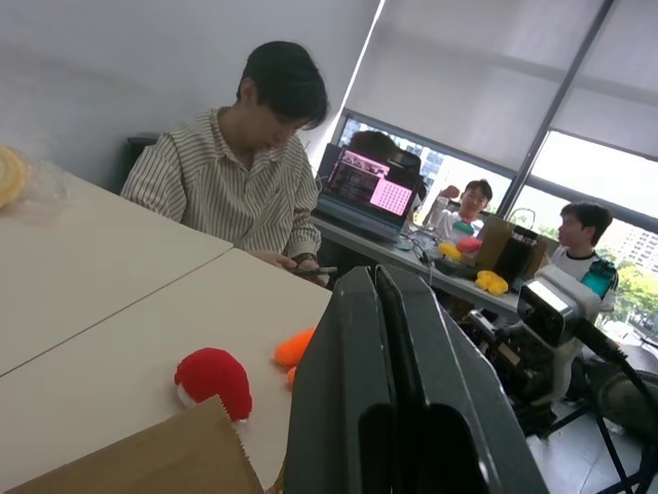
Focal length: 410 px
Question: What is the distance between the camera and pixel (194, 277)?
Answer: 23.1 in

Question: Estimate how far from the lens pixel (540, 243) is.
Answer: 53.9 in

Question: Check whether pixel (397, 192) lies at a greater depth than pixel (365, 320). (Y/N)
Answer: Y

Question: what depth is pixel (415, 358) at
Answer: 2.4 in

Question: Camera-to-pixel (263, 219) range?
Answer: 40.9 in

Question: Now find how far pixel (194, 277) is from pixel (365, 320).
Answer: 21.9 in

Question: What's the distance between pixel (252, 86) and pixel (415, 358)?
Answer: 36.7 in

Question: need distance pixel (540, 243) to pixel (397, 192)
Answer: 20.6 in

